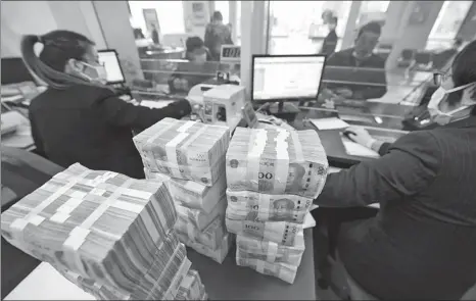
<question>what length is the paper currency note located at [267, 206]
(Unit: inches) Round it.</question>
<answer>6 in or so.</answer>
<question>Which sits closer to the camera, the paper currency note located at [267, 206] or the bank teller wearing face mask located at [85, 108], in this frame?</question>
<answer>Pretty sure it's the paper currency note.</answer>
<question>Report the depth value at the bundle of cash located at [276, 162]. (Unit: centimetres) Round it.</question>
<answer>Around 41 cm.</answer>
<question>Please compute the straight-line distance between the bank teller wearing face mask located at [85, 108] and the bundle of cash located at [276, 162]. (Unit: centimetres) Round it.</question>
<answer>The distance is about 72 cm.</answer>
